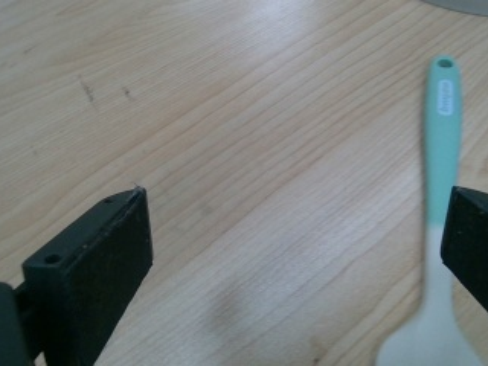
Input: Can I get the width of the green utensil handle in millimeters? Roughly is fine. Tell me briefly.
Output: Measured across, the green utensil handle comes to 15 millimetres.
